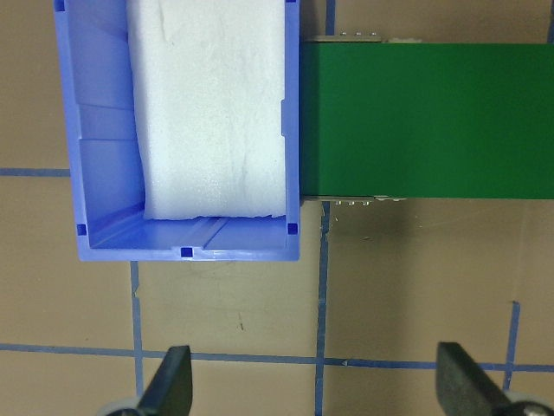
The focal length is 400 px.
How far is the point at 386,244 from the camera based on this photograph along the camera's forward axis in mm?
491

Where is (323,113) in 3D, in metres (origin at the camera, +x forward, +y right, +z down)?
(0.395, 0.043, -0.095)

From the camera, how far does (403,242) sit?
489 mm

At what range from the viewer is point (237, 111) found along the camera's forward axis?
0.436 metres

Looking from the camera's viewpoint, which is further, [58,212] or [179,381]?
[58,212]

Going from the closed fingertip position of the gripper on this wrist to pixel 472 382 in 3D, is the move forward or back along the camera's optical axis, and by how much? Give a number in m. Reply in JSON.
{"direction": "back", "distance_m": 0.043}

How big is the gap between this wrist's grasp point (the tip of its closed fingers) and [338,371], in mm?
400

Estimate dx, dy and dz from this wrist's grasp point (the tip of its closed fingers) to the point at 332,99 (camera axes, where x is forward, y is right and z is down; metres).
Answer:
(0.232, 0.040, -0.165)

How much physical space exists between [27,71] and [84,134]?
198mm

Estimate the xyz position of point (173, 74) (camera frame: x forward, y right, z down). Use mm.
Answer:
(434, -114, -145)

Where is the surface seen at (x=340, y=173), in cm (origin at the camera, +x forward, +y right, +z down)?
(40.4, 6.2, -3.6)

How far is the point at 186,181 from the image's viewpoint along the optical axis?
0.453 meters

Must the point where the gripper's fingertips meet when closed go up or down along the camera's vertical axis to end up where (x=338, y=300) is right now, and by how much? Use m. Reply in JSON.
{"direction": "down", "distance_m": 0.057}

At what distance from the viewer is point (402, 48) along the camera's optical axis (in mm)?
383

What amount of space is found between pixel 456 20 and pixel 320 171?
23.2 centimetres

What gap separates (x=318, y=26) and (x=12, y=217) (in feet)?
1.452

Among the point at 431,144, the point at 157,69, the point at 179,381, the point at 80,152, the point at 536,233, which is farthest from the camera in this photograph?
the point at 536,233

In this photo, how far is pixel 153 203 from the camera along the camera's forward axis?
18.07 inches

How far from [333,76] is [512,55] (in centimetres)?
17.0

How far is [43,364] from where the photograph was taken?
54.5 centimetres

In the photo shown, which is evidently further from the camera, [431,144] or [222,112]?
[222,112]

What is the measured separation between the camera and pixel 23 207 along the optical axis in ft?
1.660

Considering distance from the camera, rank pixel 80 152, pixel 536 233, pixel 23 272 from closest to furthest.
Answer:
pixel 80 152 → pixel 536 233 → pixel 23 272

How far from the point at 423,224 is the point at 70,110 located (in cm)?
39.4

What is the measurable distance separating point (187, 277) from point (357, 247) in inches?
8.55

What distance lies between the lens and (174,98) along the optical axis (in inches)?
17.23

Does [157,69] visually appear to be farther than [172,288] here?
No
